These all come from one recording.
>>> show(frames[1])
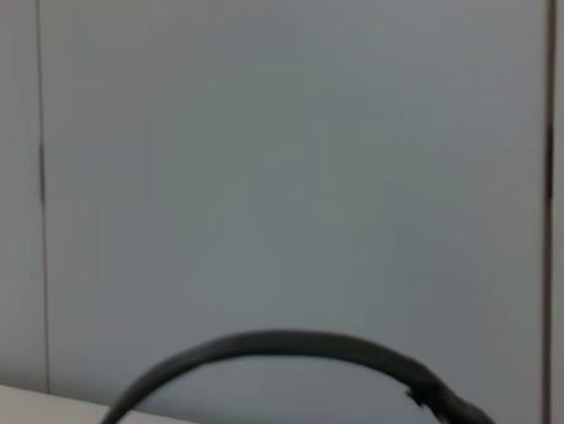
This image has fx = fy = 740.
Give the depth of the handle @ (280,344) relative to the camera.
About 52.5 cm from the camera.
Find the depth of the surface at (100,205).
I'd estimate 58.6 cm.
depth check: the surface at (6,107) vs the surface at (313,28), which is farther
I think the surface at (6,107).
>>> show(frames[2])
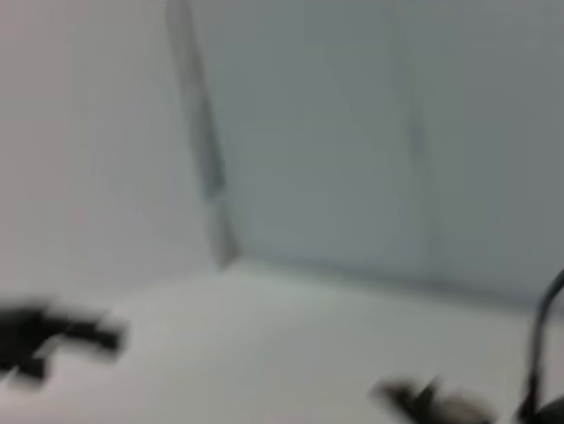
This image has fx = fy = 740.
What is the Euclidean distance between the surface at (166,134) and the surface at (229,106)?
It comes to 9.6 cm.
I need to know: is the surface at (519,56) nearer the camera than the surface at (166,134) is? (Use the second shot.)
Yes
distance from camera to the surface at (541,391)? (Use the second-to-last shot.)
Close to 44.5 cm.
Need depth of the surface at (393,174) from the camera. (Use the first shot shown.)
I'd say 47.1 cm.
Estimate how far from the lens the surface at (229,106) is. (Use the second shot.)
The surface at (229,106) sits about 101.1 cm away.
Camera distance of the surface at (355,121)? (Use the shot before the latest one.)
The camera is 47.9 cm from the surface at (355,121).
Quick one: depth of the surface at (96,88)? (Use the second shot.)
Close to 91.9 cm.
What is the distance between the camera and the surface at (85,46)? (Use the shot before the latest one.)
Approximately 57.6 cm.
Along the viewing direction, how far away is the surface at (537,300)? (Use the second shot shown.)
Looks like 68.4 cm.
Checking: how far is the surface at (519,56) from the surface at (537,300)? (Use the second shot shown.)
roughly 22.3 cm
